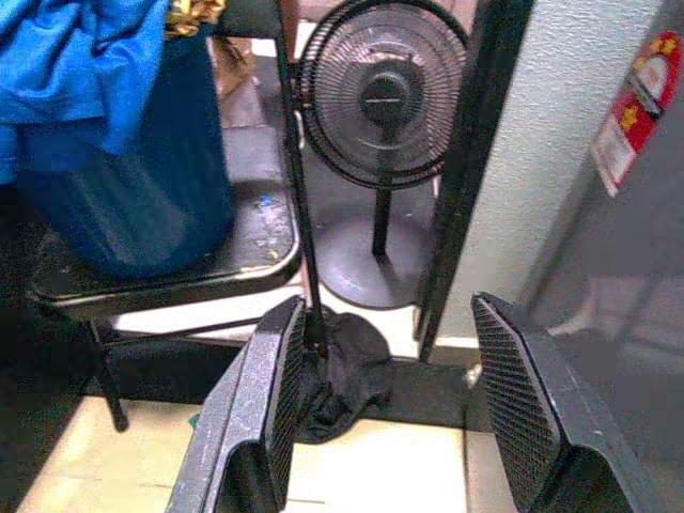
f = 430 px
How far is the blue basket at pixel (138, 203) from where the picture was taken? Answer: 19.7 inches
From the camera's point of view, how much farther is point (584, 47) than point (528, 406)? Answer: 15.7 inches
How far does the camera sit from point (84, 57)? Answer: 13.8 inches
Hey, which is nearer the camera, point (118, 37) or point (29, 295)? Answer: point (118, 37)
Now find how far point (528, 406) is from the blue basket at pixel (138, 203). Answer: 19.9 inches
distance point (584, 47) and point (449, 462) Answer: 27.3 inches
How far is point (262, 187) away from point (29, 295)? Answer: 13.8 inches
